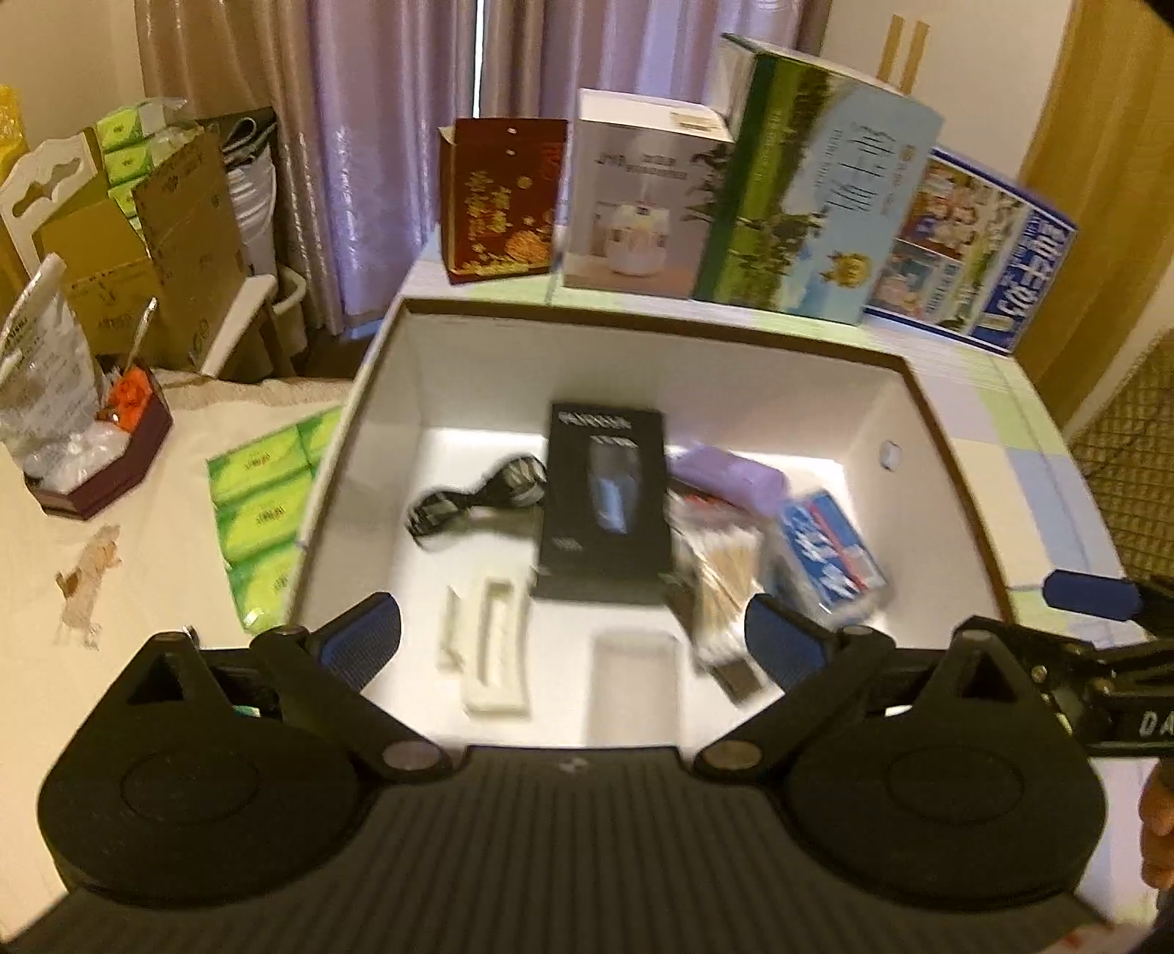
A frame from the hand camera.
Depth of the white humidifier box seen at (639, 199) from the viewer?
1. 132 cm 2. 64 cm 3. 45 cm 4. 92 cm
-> 3.
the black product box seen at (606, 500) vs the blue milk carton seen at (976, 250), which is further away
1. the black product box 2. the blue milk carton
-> 2.
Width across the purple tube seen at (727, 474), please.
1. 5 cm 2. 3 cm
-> 2.
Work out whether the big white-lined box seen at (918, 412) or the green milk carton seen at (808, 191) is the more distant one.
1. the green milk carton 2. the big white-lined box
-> 1.
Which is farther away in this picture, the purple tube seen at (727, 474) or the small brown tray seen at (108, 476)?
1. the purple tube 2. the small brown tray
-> 2.
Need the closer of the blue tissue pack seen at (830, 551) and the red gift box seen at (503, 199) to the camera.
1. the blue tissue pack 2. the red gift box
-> 1.
